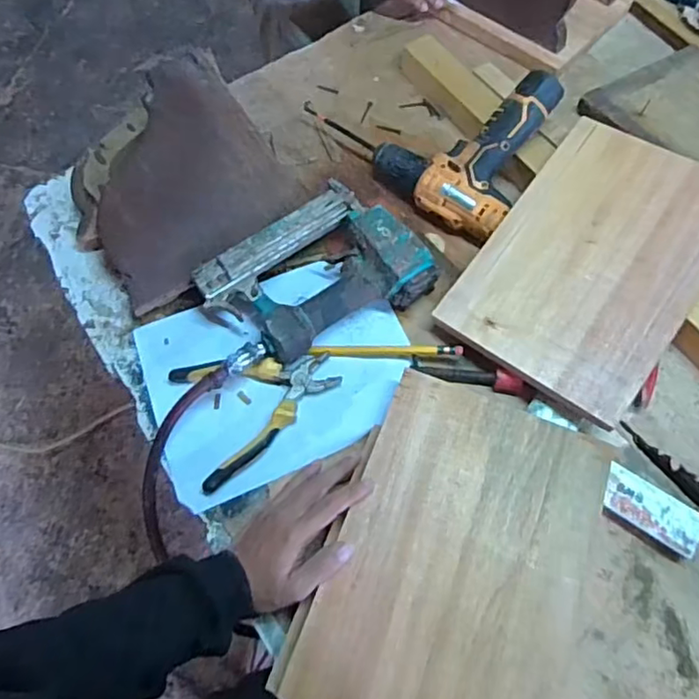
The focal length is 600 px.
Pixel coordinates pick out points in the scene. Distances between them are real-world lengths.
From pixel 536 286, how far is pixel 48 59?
2039 millimetres

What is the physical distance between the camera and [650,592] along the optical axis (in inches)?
21.81

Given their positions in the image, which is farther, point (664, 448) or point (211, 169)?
point (211, 169)

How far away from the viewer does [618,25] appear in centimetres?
84.0

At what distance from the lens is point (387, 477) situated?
552mm

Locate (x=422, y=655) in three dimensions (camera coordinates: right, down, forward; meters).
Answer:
(0.058, 0.240, 0.501)

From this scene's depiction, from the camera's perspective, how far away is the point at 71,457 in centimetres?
141.8

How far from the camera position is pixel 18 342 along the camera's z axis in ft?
5.086

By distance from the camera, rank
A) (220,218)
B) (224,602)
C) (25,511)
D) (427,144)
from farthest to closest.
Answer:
(25,511) → (427,144) → (220,218) → (224,602)

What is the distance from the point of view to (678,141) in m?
0.704

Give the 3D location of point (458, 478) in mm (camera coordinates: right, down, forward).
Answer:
(98, 114, 551)

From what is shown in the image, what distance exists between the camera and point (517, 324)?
607 mm

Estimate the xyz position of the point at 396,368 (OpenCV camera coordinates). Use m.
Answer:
(0.051, 0.018, 0.641)

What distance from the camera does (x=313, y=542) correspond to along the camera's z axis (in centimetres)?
56.0

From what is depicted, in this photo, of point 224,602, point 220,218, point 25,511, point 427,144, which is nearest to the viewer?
point 224,602

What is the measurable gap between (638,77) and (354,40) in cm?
39.7

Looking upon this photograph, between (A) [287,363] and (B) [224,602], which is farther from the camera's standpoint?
(A) [287,363]

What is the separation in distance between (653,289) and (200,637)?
0.518 meters

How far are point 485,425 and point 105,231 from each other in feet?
1.499

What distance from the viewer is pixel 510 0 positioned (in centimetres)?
77.1

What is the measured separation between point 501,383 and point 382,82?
1.525ft

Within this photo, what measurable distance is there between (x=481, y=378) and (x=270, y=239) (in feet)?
0.899

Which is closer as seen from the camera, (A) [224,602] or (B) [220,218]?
(A) [224,602]
